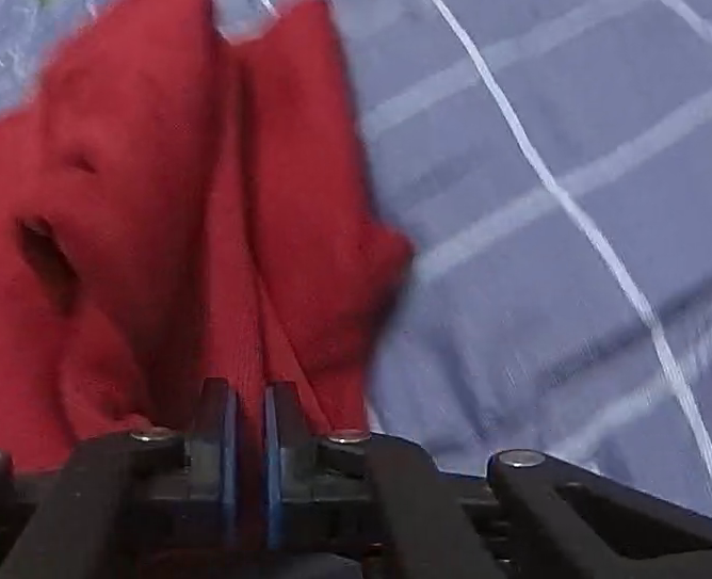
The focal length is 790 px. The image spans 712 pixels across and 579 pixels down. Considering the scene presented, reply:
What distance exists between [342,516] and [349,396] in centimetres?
8.8

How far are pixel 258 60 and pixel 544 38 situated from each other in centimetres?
9.8

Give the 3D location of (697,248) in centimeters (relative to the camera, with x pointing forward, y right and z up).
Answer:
(17.5, 8.0, 0.8)

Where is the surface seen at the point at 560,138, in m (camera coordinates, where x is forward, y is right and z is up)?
(0.216, 0.058, 0.041)

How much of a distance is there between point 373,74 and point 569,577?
0.228 m

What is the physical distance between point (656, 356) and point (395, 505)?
10.1cm

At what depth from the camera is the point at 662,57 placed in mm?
220

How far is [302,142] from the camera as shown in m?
0.228

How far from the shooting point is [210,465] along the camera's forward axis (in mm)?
105

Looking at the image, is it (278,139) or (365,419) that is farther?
(278,139)

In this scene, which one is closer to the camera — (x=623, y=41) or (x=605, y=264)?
(x=605, y=264)

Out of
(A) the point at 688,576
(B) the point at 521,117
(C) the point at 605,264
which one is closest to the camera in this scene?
(A) the point at 688,576

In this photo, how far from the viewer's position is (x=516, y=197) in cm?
20.9

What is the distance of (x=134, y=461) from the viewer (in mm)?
97

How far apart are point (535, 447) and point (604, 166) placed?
0.263 feet

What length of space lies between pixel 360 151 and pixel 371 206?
2.6 centimetres

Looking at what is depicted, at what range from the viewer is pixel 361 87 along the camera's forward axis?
0.897 feet

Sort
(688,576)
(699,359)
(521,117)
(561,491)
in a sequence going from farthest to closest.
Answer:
(521,117), (699,359), (561,491), (688,576)

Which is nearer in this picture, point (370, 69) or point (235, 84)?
point (235, 84)

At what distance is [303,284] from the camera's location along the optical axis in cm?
19.8

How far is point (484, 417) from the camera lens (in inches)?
6.89

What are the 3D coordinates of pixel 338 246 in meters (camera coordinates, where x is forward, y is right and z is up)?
(0.202, -0.004, 0.011)

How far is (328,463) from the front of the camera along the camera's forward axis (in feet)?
0.351
